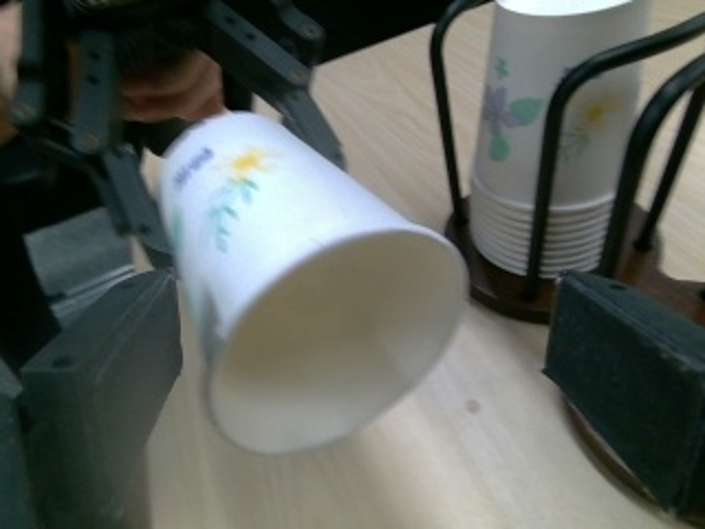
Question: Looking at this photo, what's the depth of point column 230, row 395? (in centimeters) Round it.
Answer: 10 cm

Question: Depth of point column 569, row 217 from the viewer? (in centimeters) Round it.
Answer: 21 cm

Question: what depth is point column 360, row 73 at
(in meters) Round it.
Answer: 0.47 m

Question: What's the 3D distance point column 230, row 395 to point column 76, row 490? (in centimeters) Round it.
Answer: 4 cm

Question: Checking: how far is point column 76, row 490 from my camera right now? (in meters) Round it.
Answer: 0.06 m

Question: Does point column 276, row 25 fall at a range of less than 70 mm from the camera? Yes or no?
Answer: no

